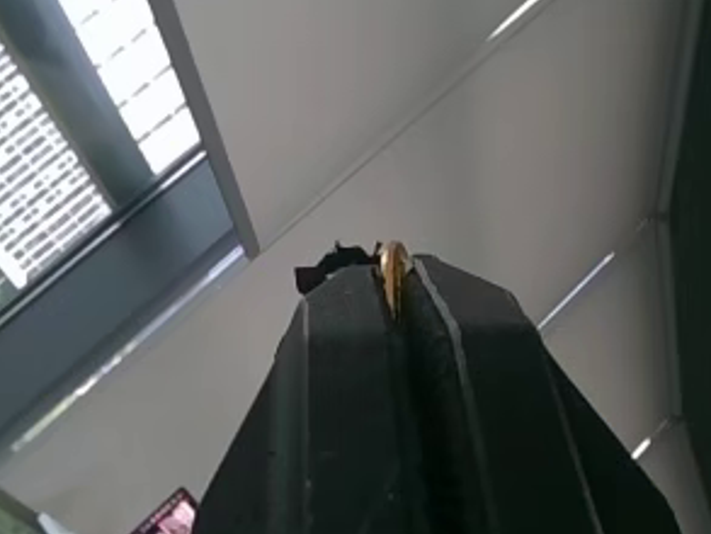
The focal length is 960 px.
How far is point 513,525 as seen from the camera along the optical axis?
2.40 inches

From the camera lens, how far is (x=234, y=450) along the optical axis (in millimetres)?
75

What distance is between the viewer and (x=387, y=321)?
0.08 m

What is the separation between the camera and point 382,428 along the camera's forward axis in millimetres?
69

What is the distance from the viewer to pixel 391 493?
0.06 metres

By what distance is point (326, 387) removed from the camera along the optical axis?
7.2 cm

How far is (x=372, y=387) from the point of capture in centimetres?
7.3

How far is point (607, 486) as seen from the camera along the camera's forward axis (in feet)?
0.22

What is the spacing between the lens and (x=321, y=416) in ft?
0.23
